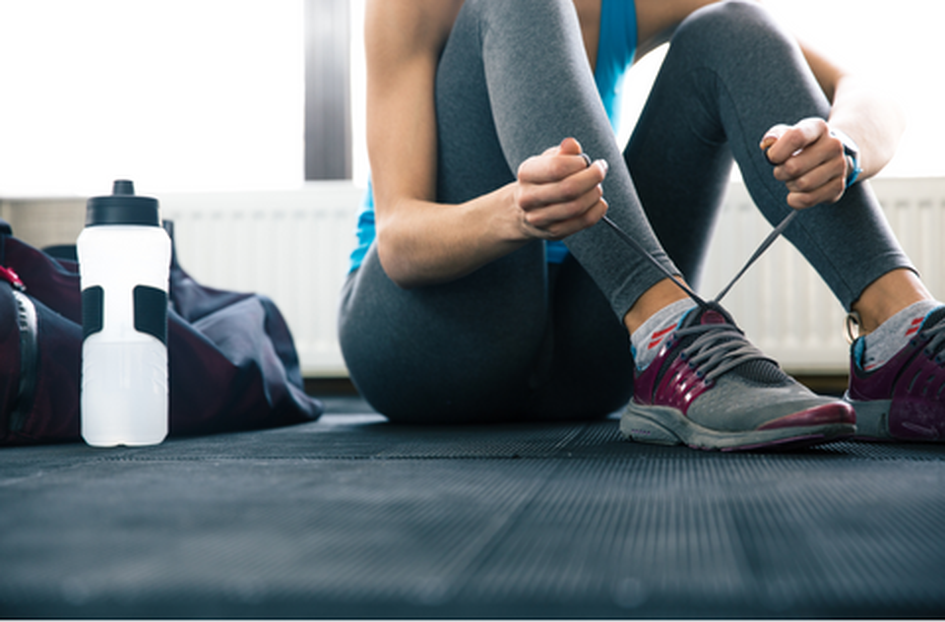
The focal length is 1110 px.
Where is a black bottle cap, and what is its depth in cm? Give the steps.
Position in the image: (123, 207)
Edge pixels: (87, 207), (156, 207)
Size in pixels = 156 - 87 = 69 px
Actual size ≈ 7.1 cm
Distance from the camera = focal length · actual size / size in pixels = 1110 · 7.1 / 69 = 114.2 cm
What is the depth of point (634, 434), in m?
1.09
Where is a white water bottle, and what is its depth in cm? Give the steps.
Position in the image: (125, 319)
Edge pixels: (123, 182), (125, 443)
Size in pixels = √((125 - 123)² + (443 - 182)²) = 261 px
Actual size ≈ 27.3 cm
Distance from the camera = focal length · actual size / size in pixels = 1110 · 27.3 / 261 = 116.1 cm
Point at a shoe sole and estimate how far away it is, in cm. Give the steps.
Position in the image: (721, 439)
Edge pixels: (621, 426), (849, 437)
Size in pixels = √((849 - 621)² + (437 - 426)²) = 228 px
Actual size ≈ 21.6 cm
Distance from the camera = focal length · actual size / size in pixels = 1110 · 21.6 / 228 = 105.2 cm
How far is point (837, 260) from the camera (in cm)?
109.6
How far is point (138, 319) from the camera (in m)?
1.16
